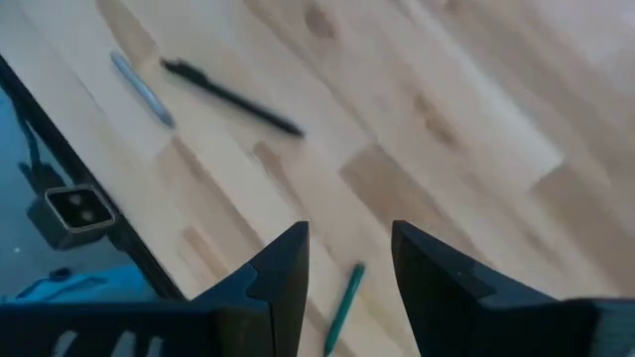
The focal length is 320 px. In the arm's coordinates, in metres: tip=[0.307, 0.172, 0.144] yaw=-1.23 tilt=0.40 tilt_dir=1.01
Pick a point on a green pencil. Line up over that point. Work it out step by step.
Green pencil: at (341, 307)
Where the gripper would land: (384, 195)
Gap right in the image ~ -0.033 m
Gap up in the image ~ -0.094 m
Image right, in the arm's axes = (cos(yaw), sin(yaw)) = (cos(-1.23), sin(-1.23)) = (0.334, -0.942)
Image up, in the arm's axes = (-sin(yaw), cos(yaw)) = (0.942, 0.334)
Move = gap right * image right + gap up * image up = -0.033 * (0.334, -0.942) + (-0.094) * (0.942, 0.334) = (-0.100, 0.000) m
Target = tip + move = (0.307, 0.172) + (-0.100, 0.000) = (0.207, 0.172) m
Distance to move = sqrt((-0.100)**2 + 0.000**2) = 0.100 m
Already lined up (within 0.02 m)? 0.100 >= 0.02, so no
